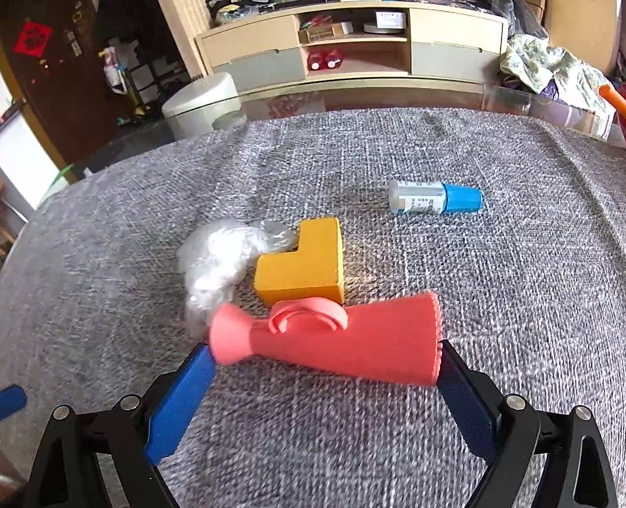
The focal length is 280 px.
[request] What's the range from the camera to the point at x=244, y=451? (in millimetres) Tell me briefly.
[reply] In camera coordinates, the point at x=244, y=451 has a depth of 95mm.
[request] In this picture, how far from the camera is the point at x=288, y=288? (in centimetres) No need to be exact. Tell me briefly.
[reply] The depth of the point at x=288, y=288 is 12cm.
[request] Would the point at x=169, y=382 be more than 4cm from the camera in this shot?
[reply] yes
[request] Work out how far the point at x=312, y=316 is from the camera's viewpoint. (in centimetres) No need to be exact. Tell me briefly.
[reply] The z-distance from the camera to the point at x=312, y=316 is 10cm.
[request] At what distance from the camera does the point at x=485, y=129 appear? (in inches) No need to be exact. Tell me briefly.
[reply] The z-distance from the camera to the point at x=485, y=129 is 8in.
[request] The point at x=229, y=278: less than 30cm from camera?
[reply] yes
